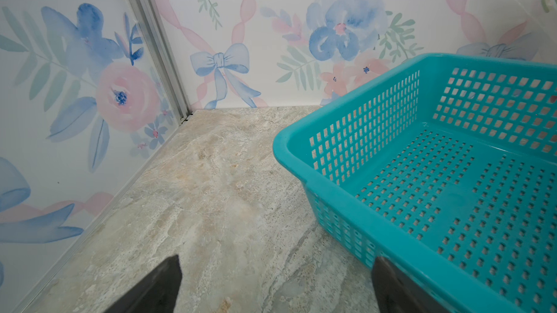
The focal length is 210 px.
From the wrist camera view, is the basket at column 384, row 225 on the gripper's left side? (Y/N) N.
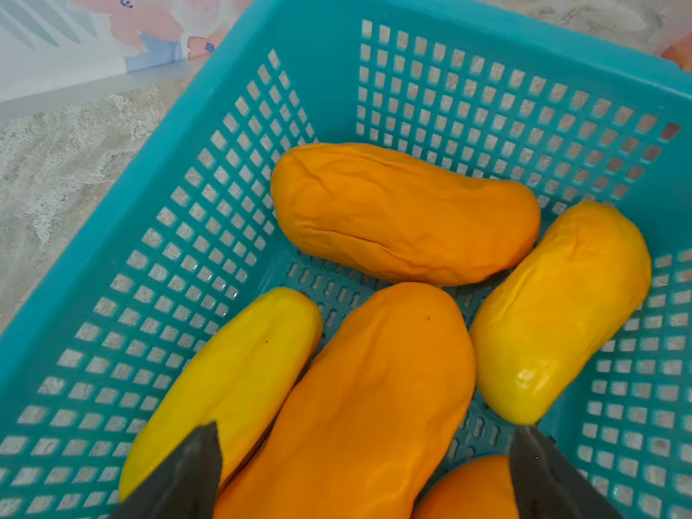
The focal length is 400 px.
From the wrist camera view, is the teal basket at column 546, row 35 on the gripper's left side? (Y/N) N.
